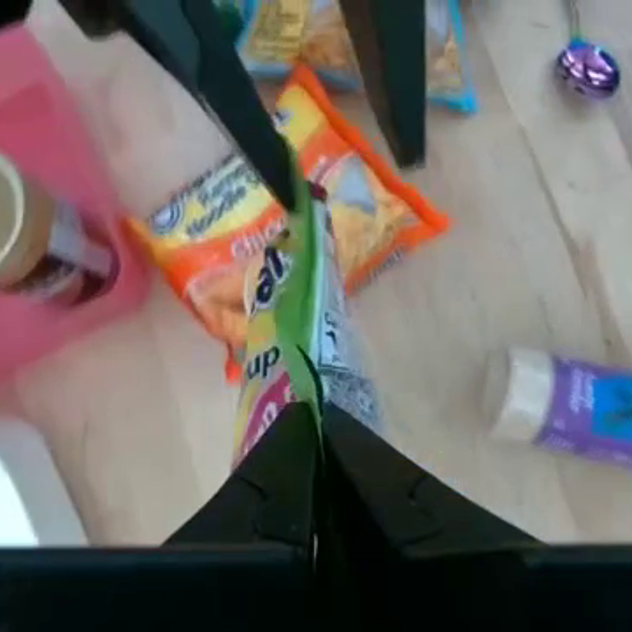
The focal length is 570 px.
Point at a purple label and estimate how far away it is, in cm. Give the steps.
Location: (604, 420)
Edges: (595, 458), (616, 369)
Size in the image = √((616 - 595)² + (458 - 369)²) = 91 px
Physical size ≈ 4.2 cm
Distance from the camera = focal length × physical size / size in the image = 570 × 4.2 / 91 = 26.3 cm
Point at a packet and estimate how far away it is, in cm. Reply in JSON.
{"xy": [206, 236], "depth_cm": 30.0}
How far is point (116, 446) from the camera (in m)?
0.335
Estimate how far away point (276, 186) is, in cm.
12.9
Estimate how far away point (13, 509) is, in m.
0.283
